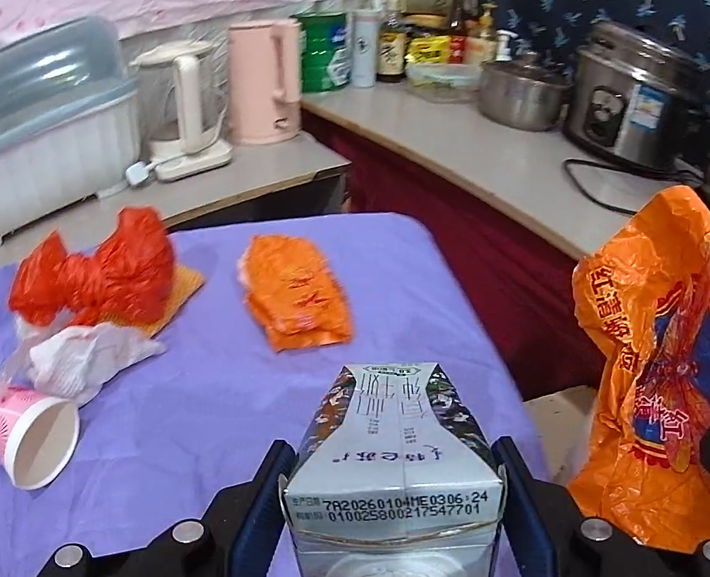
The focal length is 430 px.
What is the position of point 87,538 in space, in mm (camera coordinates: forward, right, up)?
(223, -193, -166)

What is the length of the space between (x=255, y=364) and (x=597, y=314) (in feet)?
0.902

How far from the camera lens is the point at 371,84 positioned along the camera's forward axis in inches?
37.31

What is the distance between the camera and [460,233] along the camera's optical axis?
70.9cm

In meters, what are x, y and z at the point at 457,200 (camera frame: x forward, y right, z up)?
(0.678, 0.162, 0.144)

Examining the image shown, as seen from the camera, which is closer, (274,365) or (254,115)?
(274,365)

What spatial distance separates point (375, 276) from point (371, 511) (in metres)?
0.378

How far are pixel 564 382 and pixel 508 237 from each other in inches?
10.35

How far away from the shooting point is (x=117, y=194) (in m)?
0.658

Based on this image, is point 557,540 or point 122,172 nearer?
point 557,540

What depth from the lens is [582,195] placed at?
560mm

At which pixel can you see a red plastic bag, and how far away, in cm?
(100,277), 32.4 cm

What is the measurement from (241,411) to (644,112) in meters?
0.752

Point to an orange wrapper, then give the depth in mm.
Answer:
[294,298], 379 mm

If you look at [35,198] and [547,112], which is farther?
[547,112]

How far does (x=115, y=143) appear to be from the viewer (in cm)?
60.2

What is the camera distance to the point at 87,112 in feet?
1.737

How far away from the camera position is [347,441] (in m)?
0.102

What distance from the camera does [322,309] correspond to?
36.9 centimetres

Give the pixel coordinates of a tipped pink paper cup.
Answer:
(30,440)

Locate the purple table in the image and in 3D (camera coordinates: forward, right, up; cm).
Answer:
[178, 411], at (31.4, -14.2, -9.4)
